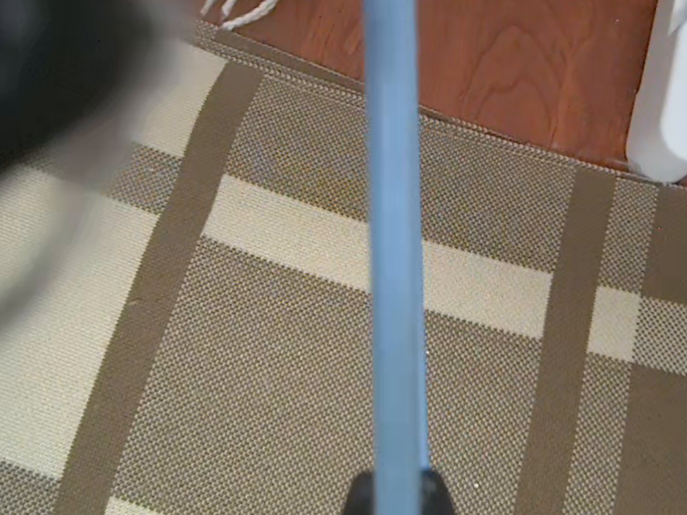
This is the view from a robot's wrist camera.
distance from camera to the surface at x=521, y=395 (metres): 0.34
the surface at x=455, y=354 depth estimate (metres): 0.35
the surface at x=147, y=360 range from camera (metres): 0.35
lens-to-surface at x=164, y=94 distance (metres): 0.37
the surface at x=169, y=505 depth value (metres): 0.34
the surface at x=328, y=157 distance from lens (metres): 0.36
range to the surface at x=512, y=123 (metres): 0.37
